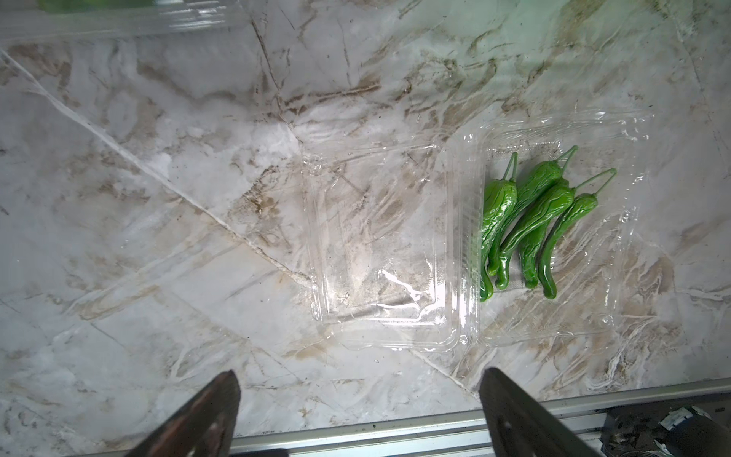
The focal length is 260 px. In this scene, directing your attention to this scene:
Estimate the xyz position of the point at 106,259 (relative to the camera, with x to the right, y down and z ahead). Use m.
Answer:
(-0.220, 0.018, 0.221)

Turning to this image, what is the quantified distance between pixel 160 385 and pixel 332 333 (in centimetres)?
17.8

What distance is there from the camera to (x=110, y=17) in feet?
0.587

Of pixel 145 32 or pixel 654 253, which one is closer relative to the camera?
pixel 145 32

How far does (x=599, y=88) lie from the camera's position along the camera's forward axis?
8.90 inches

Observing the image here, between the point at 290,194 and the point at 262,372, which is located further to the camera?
the point at 262,372

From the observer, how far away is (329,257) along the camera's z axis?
240mm

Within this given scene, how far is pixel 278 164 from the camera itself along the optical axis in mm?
215

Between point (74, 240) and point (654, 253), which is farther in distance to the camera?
point (654, 253)

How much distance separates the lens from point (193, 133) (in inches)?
7.98

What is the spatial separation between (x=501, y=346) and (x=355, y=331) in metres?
0.167

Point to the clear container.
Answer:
(375,245)

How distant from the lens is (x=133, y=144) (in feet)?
0.658

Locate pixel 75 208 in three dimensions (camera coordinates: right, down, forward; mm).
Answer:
(-232, -22, 208)

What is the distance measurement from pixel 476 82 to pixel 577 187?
14.1 centimetres

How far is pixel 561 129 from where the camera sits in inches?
9.14

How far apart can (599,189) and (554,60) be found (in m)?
0.123

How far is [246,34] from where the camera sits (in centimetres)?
19.0
